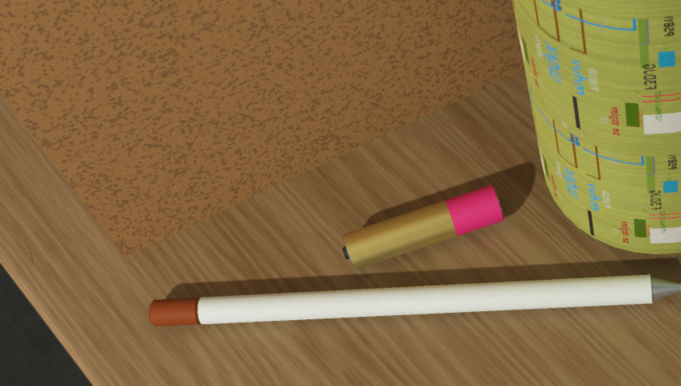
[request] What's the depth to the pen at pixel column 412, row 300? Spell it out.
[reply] Fifteen inches
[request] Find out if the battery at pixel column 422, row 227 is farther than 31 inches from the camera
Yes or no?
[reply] No
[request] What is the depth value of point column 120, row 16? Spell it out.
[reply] Thirteen inches
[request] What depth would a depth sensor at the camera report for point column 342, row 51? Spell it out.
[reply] Fifteen inches
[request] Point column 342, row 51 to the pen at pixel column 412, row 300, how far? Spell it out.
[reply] Three inches
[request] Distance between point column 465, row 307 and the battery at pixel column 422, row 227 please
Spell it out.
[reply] One inch
